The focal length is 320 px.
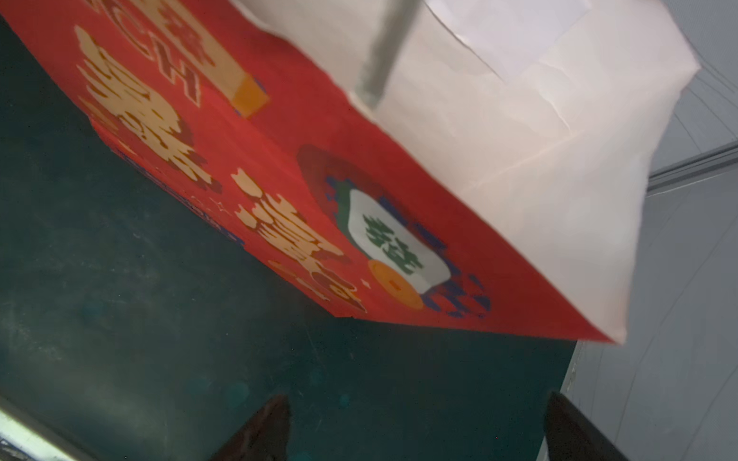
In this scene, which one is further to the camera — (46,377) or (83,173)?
(83,173)

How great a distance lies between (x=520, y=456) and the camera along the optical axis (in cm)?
33.7

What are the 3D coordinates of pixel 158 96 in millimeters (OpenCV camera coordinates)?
(-70, -43, 121)

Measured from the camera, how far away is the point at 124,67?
0.117m

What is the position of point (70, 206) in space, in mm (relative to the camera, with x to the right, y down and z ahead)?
(-213, -16, 267)

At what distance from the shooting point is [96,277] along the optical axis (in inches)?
10.33

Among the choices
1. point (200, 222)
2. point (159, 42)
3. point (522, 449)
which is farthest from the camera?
point (522, 449)

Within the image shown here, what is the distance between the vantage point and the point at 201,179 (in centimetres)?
17.9

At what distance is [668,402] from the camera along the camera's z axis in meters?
0.314

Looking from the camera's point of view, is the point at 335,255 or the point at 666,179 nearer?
the point at 335,255

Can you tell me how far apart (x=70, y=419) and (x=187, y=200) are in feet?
0.497

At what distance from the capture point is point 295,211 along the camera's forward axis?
135mm

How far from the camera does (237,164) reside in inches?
5.10

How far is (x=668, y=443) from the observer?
0.292 metres

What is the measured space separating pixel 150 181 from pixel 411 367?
0.902 feet

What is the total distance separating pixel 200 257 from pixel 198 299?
0.032 metres

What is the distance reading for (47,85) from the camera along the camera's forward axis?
278 mm

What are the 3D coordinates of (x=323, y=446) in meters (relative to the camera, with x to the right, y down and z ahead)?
(-0.037, 0.172, 0.281)

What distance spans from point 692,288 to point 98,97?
616mm

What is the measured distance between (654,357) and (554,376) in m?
0.130

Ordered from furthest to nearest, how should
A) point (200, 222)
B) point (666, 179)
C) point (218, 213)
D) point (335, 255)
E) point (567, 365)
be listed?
point (666, 179) > point (567, 365) > point (200, 222) > point (218, 213) > point (335, 255)

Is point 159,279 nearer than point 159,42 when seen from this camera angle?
No

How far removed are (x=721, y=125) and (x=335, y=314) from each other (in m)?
0.657
